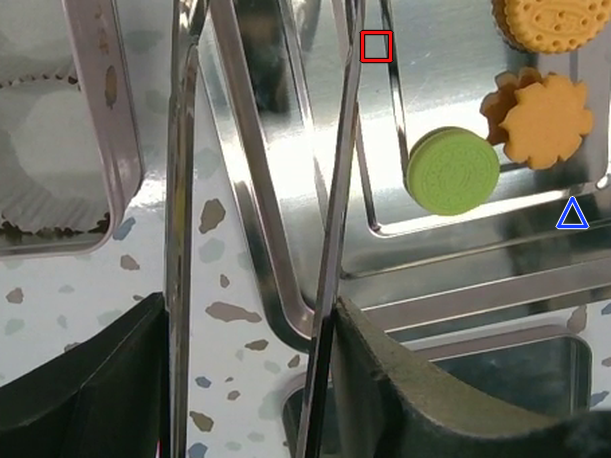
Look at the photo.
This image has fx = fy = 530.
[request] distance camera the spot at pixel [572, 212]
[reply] 28.7 cm
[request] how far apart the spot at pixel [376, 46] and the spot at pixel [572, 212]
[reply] 14.1 cm
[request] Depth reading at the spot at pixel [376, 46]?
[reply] 24.1 cm
